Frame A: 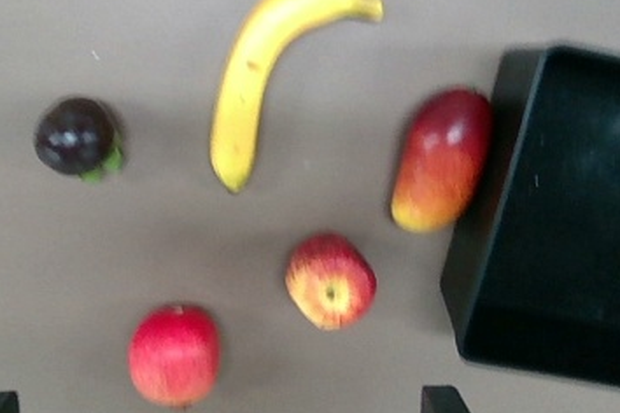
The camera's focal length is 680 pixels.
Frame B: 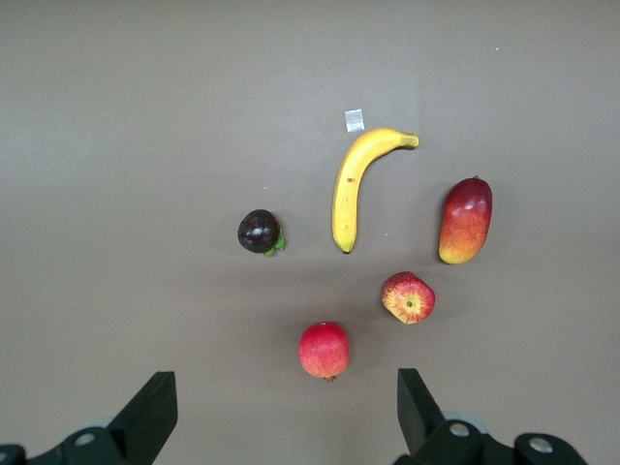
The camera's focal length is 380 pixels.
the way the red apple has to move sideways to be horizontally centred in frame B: left.
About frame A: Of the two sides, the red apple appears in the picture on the left.
